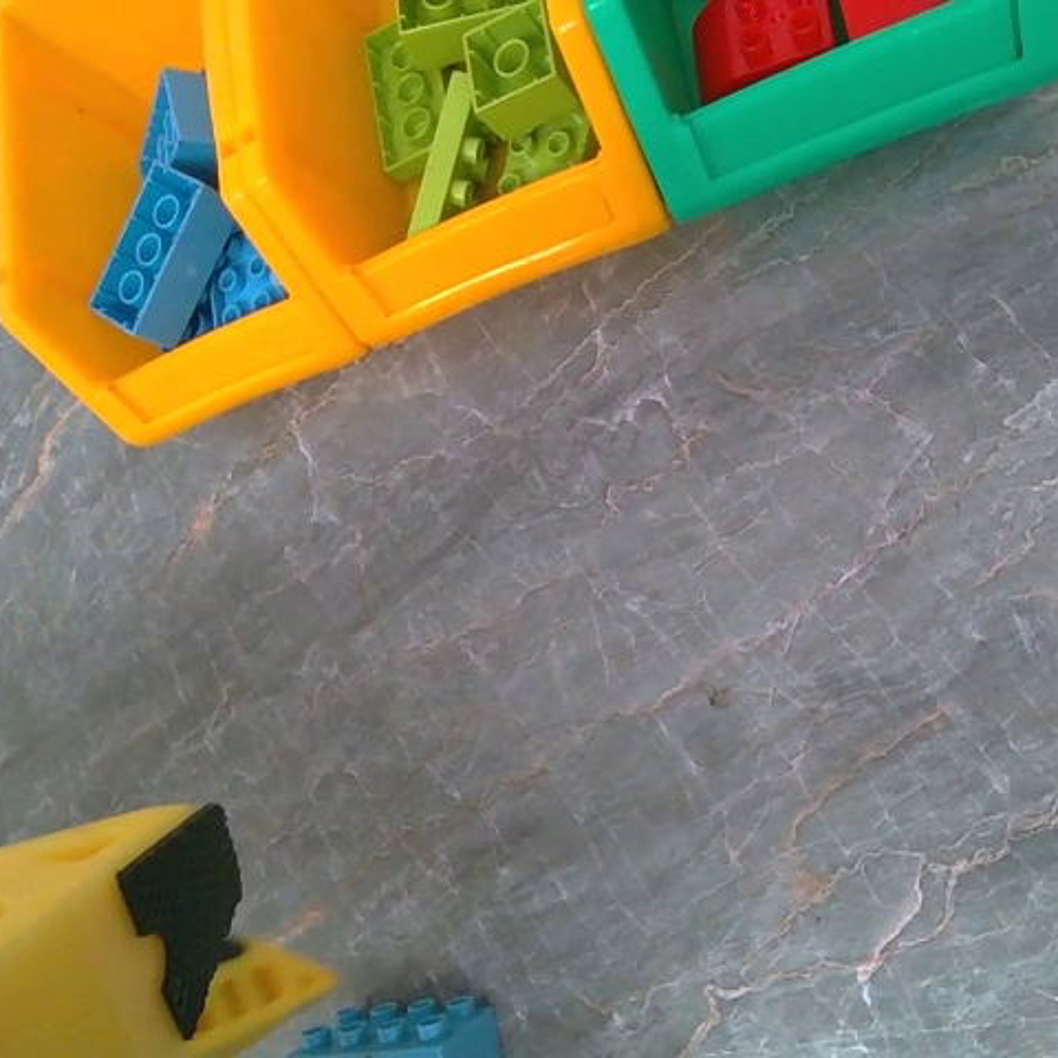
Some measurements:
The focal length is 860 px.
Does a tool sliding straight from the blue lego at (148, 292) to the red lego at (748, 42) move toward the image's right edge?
Yes
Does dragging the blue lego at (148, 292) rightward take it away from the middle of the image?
No
